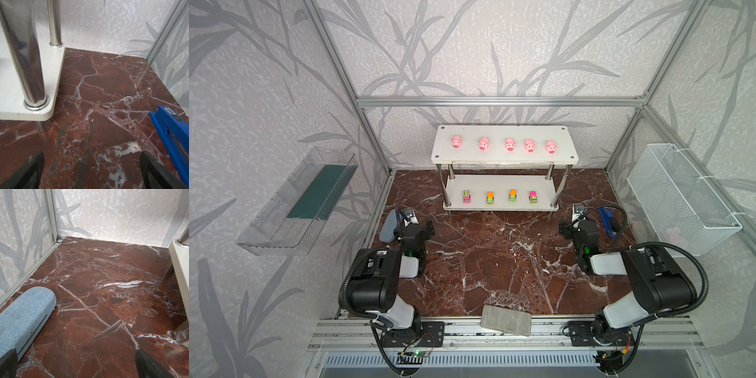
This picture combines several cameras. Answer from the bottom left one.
gripper pushed 1.1 inches where it points... still short of the blue-grey case @ 5,330?

Yep.

Where does the blue-grey case @ 5,330 sit, left or right, with respect to the gripper?

left

